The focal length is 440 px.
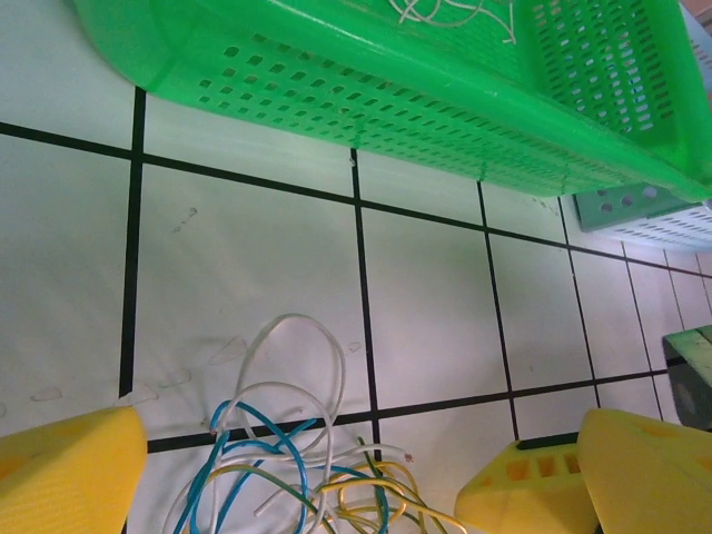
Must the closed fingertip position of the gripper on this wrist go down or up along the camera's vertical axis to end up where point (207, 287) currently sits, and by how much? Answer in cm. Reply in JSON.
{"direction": "up", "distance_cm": 2.8}

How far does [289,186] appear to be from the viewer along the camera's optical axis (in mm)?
195

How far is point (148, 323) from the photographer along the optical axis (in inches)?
5.83

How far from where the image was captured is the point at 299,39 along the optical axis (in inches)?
3.68

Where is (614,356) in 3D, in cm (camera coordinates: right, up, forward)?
(20.1, -6.7, 33.6)

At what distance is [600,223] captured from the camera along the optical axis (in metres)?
0.337

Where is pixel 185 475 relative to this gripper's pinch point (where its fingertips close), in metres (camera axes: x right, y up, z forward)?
(-0.057, -0.034, 0.050)

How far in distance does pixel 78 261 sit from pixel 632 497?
157mm

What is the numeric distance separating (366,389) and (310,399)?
2.9 cm

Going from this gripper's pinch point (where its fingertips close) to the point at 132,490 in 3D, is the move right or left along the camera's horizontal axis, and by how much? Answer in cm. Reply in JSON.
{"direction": "left", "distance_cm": 4.8}

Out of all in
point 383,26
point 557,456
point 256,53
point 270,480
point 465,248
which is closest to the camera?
point 383,26

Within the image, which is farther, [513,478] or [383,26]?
[513,478]

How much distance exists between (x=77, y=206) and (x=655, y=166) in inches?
9.13

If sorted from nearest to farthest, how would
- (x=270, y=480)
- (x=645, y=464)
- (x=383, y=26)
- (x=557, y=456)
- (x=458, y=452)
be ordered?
(x=645, y=464), (x=383, y=26), (x=270, y=480), (x=557, y=456), (x=458, y=452)

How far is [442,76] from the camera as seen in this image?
0.112 metres

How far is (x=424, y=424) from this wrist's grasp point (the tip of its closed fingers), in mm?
125

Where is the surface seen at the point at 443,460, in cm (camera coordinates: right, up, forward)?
(4.3, -9.1, 21.0)

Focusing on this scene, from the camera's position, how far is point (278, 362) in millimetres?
172

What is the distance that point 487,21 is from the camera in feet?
1.078

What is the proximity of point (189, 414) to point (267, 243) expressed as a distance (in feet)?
0.235

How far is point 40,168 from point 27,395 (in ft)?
0.231

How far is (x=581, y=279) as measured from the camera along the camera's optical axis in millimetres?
333

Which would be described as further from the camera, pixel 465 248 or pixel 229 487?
pixel 465 248

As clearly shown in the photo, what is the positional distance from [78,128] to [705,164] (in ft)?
1.070

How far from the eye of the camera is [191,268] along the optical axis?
0.528 ft

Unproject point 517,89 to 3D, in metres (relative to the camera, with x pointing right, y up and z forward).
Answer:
(0.049, 0.053, 0.129)

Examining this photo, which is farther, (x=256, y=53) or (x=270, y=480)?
(x=270, y=480)
